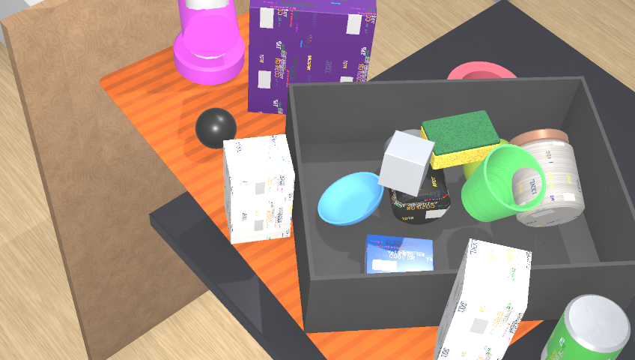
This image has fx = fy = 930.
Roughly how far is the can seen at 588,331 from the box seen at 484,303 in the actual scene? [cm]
16
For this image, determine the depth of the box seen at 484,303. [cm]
94
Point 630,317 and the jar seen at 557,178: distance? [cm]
20
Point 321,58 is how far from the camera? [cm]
125
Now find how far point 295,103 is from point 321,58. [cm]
7
